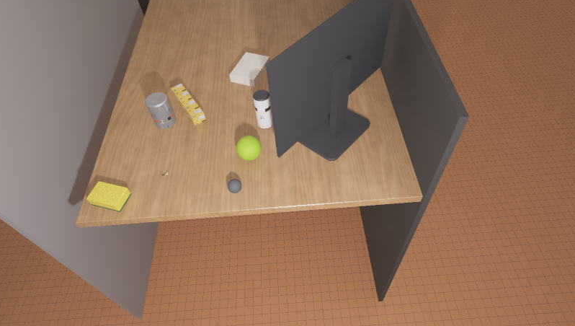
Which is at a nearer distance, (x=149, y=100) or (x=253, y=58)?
(x=149, y=100)

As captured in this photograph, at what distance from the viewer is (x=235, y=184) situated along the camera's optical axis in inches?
42.21

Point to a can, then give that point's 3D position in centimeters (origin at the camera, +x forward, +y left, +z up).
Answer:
[263, 109], at (118.0, 7.7, 17.2)

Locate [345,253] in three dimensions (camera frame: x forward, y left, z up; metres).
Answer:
(1.947, -0.307, -0.478)

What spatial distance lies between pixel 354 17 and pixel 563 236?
1.777 m

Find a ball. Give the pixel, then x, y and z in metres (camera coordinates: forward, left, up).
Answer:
(234, 186), at (1.071, 0.154, -0.068)

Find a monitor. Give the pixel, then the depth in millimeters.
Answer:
(326,77), 1002 millimeters

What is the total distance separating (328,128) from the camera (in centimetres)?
122.7

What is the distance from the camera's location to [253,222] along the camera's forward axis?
2.091 m

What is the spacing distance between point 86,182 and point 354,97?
42.00 inches

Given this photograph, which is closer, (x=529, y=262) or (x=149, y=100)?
(x=149, y=100)

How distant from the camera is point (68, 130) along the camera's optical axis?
4.356 feet

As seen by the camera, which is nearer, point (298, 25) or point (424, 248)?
point (298, 25)

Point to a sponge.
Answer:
(109, 196)

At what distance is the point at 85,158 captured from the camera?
55.94 inches

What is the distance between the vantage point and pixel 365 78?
1.206 m

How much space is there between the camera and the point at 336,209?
211.3cm

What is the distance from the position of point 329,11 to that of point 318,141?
78.7 cm

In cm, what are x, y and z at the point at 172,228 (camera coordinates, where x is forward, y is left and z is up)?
(209.5, 65.6, -37.7)

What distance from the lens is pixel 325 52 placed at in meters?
0.933

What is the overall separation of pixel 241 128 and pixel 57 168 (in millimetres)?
639
